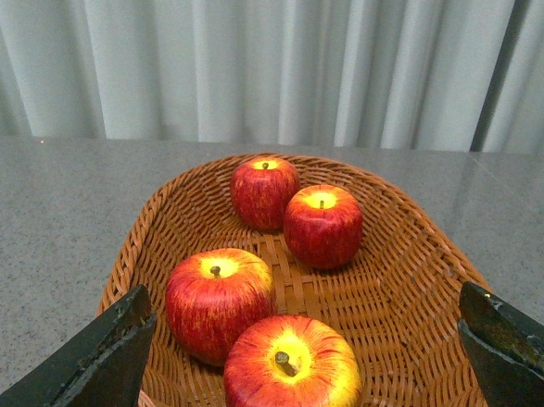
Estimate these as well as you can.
I'd like the distance from the camera to the point at (401, 343).
0.261 metres
Let me check the distance from the point at (428, 359) to the point at (433, 208).
0.273 metres
Estimate depth: the point at (338, 316).
0.284 metres
distance from the point at (398, 146) to the point at (401, 343)?
0.481 metres
Is the point at (398, 146) out past 0.52 metres from the camera? True or false?
True
